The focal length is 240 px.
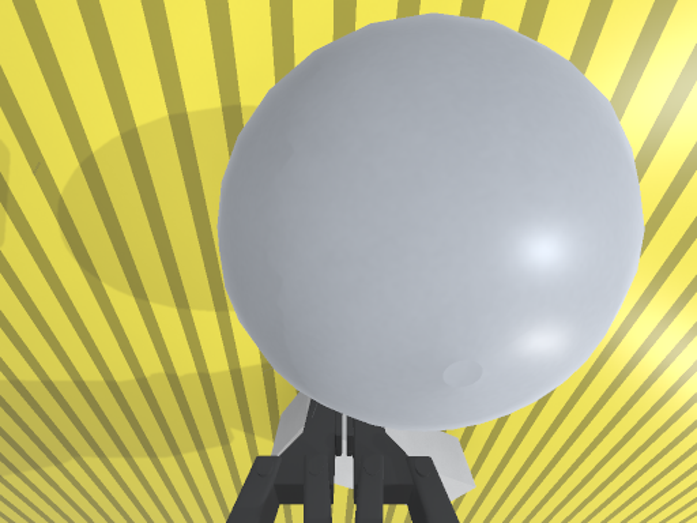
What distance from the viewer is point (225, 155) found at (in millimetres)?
75

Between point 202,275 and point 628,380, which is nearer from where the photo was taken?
point 202,275

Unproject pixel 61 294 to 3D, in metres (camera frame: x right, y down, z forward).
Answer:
(-0.116, 0.013, 0.098)

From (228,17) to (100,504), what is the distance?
310mm

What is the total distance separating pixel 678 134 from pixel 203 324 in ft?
0.581

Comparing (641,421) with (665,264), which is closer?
(665,264)

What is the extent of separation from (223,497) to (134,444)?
7.8cm

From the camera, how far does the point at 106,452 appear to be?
149mm

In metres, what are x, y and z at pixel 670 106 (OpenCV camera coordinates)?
(0.092, -0.044, 0.069)

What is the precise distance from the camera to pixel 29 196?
0.264 ft

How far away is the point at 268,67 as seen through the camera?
6.5cm

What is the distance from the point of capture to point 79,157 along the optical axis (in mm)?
75

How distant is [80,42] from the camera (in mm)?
63

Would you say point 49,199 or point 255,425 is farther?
point 255,425

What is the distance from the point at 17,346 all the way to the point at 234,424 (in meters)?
0.105

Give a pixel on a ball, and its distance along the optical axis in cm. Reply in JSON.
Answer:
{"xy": [430, 222], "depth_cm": 1.8}

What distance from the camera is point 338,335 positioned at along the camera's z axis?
0.87 inches

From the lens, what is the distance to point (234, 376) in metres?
0.119
